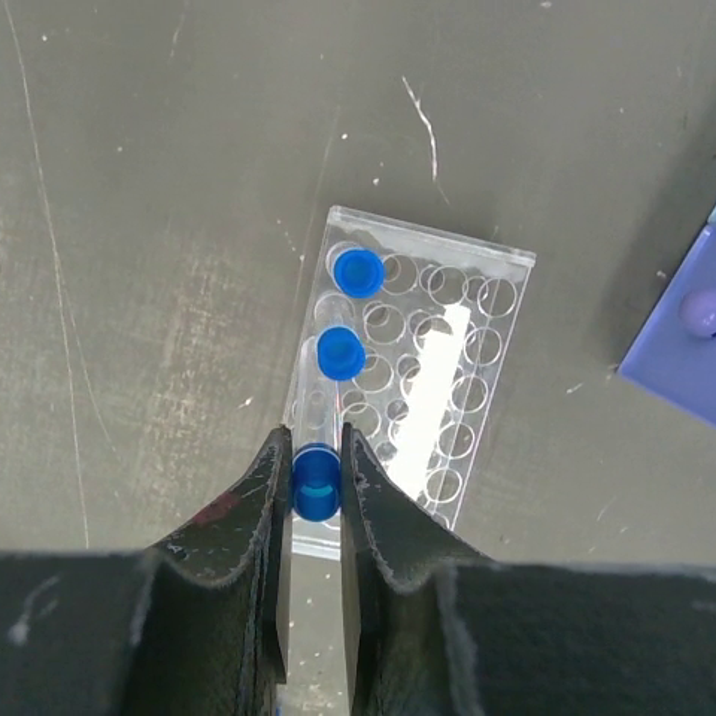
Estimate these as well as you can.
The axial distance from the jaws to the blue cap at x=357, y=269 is 3.1 cm.
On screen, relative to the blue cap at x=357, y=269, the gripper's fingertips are lower.
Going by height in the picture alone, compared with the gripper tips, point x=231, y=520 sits lower.
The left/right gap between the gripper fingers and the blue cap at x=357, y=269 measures 0.9 cm to the right.
